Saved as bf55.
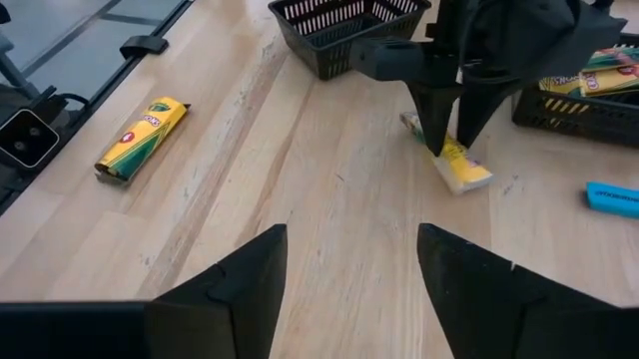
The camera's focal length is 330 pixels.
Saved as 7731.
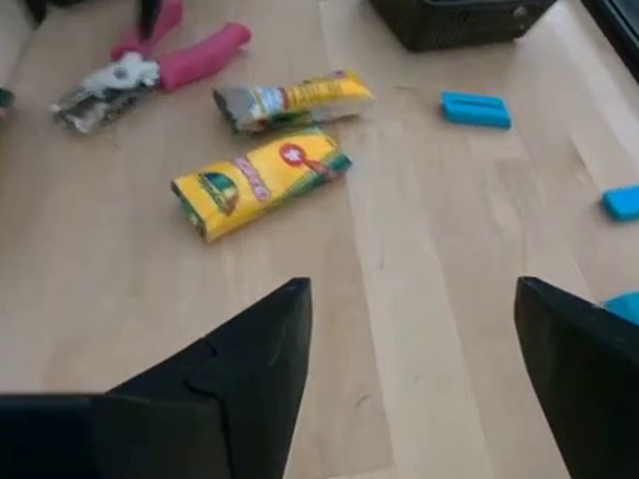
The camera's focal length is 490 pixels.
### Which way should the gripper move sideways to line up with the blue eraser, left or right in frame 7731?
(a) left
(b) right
b

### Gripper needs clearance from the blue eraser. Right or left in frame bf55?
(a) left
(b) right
a

